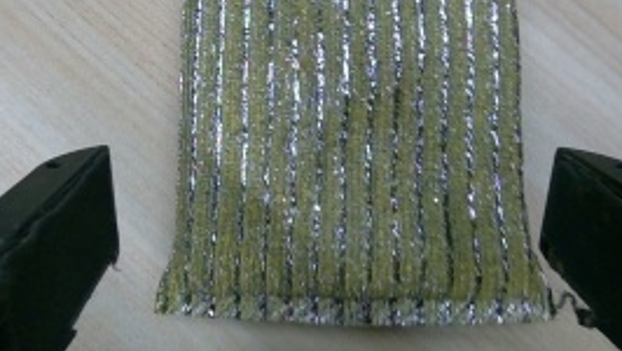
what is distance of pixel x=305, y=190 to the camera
around 13.8 cm
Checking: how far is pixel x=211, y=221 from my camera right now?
around 13.6 cm
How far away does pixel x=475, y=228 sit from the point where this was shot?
around 13.6 cm
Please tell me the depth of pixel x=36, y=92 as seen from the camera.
around 14.1 cm
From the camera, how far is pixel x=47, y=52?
around 14.2 cm
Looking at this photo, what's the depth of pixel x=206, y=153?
around 13.9 cm
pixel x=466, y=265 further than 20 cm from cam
nope
